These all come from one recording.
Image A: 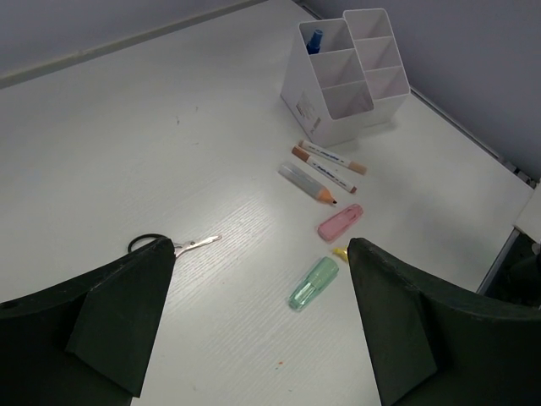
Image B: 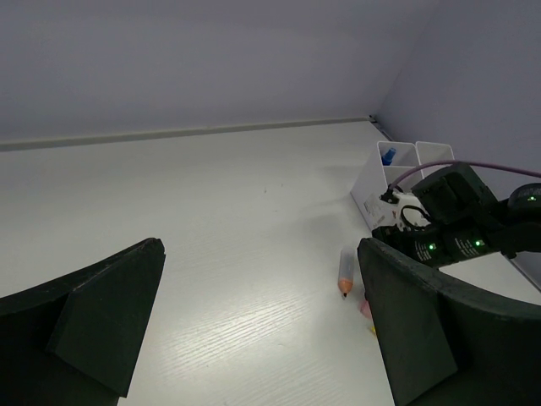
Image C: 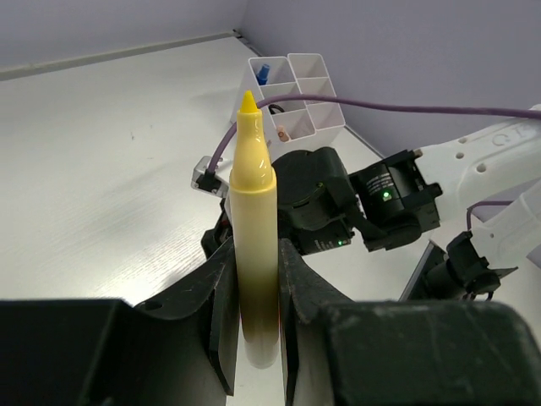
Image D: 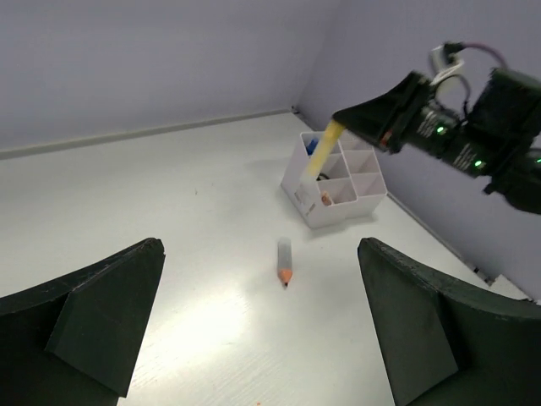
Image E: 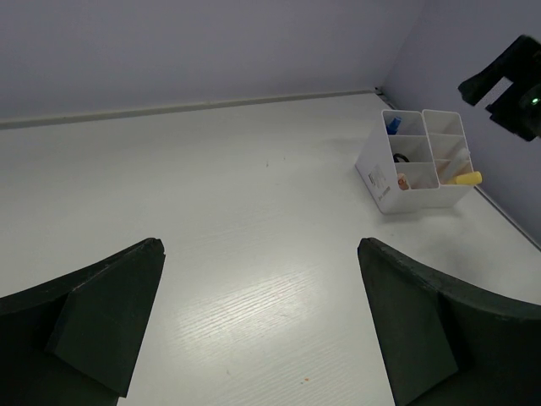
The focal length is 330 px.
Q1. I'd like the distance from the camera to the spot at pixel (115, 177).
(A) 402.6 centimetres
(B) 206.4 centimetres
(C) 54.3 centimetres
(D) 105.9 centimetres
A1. (C) 54.3 centimetres

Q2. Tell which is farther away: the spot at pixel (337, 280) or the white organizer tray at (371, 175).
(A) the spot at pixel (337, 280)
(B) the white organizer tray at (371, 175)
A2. (B) the white organizer tray at (371, 175)

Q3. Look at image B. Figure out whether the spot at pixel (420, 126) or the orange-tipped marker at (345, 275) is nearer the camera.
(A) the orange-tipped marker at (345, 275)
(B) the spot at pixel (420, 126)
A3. (A) the orange-tipped marker at (345, 275)

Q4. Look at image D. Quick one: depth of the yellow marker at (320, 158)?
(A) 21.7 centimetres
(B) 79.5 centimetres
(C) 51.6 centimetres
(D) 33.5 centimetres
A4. (C) 51.6 centimetres

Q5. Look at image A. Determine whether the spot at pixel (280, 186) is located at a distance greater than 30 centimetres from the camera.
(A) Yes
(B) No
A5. (A) Yes

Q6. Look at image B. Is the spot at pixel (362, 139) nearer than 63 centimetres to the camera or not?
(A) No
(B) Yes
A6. (A) No

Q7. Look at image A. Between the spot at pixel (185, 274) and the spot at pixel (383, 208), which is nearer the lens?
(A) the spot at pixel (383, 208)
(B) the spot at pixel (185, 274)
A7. (B) the spot at pixel (185, 274)

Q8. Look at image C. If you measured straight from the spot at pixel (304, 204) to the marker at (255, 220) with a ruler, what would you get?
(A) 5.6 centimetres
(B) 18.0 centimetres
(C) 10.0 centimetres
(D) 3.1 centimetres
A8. (B) 18.0 centimetres

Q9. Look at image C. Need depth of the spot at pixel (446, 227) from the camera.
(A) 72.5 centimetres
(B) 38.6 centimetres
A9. (A) 72.5 centimetres

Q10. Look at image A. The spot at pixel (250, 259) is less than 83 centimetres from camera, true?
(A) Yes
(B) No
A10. (A) Yes

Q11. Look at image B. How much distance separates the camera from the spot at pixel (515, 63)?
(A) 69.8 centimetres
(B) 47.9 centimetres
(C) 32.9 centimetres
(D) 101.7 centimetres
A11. (A) 69.8 centimetres

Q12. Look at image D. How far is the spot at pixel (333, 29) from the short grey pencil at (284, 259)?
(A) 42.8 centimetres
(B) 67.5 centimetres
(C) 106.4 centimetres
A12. (B) 67.5 centimetres

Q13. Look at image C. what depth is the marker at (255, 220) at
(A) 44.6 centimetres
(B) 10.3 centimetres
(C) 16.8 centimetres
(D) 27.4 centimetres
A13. (B) 10.3 centimetres

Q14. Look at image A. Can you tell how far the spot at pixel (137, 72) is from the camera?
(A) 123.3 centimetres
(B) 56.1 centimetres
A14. (B) 56.1 centimetres

